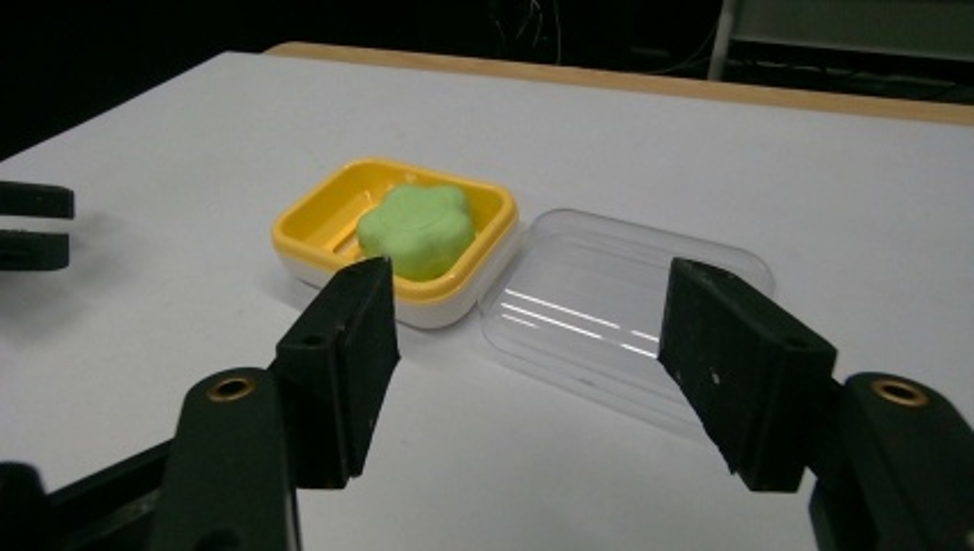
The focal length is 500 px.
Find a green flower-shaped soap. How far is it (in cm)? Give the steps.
Location: (414, 230)
Edges: (357, 231), (474, 231)
Span in pixels = 474 - 357 = 117 px
Actual span: about 6.2 cm
Distance from the camera = focal length * actual span / span in pixels = 500 * 6.2 / 117 = 26.5 cm
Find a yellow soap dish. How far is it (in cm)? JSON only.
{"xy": [322, 226], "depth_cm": 31.5}
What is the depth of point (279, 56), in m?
0.646
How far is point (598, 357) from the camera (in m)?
0.239
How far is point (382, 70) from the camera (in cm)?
52.9
